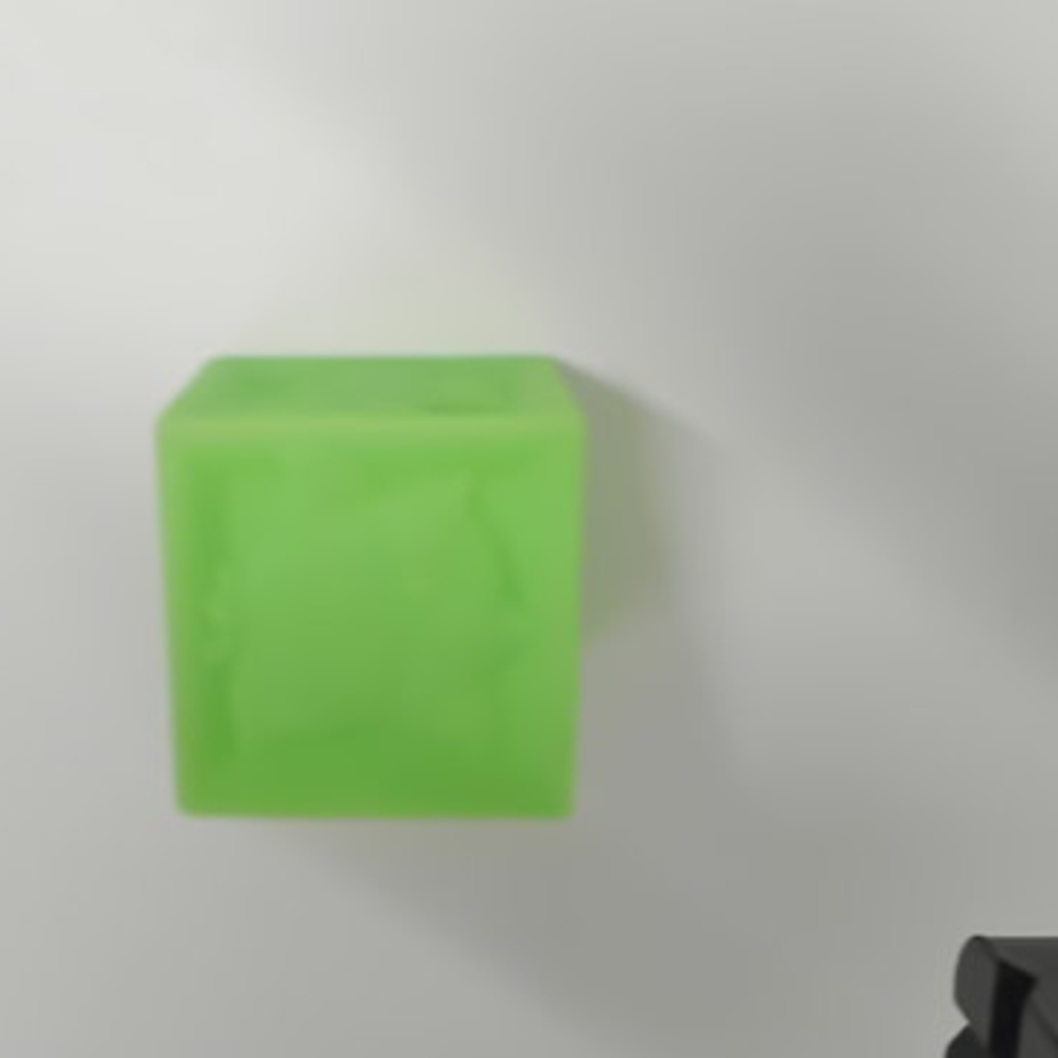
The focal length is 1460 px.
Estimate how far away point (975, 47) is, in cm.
21.7
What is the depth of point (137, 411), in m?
0.232
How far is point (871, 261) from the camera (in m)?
0.226
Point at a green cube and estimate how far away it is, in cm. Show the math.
Position in the image: (368, 513)
Endpoints: (169, 588), (576, 588)
Span in the image = 576 - 169 = 407 px
True span: about 5.3 cm
Distance from the camera = focal length * true span / span in the image = 1460 * 5.3 / 407 = 19.0 cm
